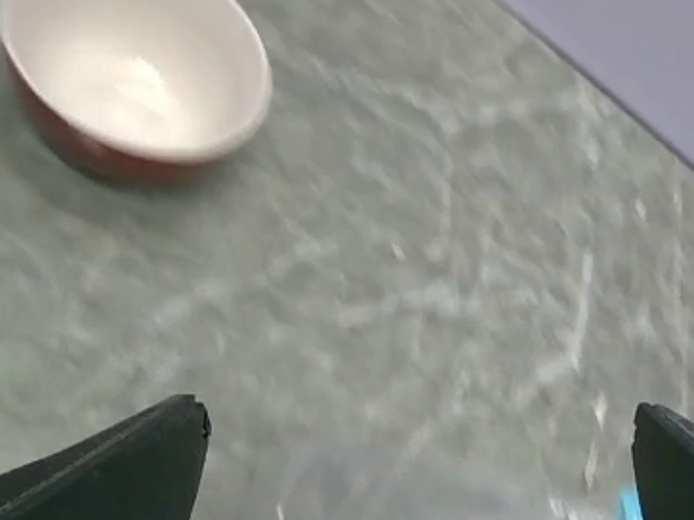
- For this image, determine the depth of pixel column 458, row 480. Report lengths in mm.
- About 411 mm.
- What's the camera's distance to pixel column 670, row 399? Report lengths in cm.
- About 52.2 cm.
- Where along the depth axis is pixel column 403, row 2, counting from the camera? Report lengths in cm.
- About 55.9 cm.
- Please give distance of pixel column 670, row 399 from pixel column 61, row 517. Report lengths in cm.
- About 51.1 cm.
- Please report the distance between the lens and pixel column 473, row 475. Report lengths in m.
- About 0.417 m.
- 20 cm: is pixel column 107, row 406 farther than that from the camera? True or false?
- True.
